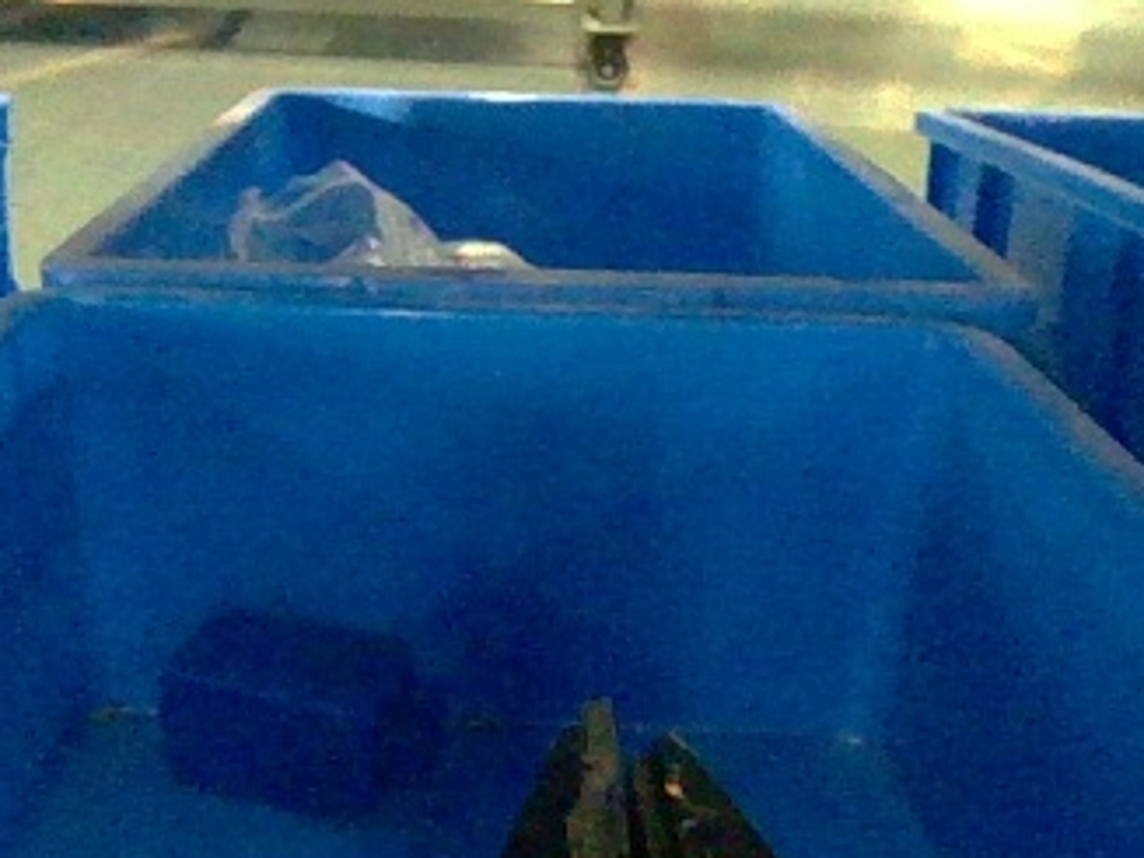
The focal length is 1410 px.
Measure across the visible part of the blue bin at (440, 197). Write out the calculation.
True span ≈ 34.2 cm
Opposite edges: (148, 185), (938, 220)
Apparent span = √((938 - 148)² + (220 - 185)²) = 791 px
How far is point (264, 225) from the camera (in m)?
0.745
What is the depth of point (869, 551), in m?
0.480
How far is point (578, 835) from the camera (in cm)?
8.5
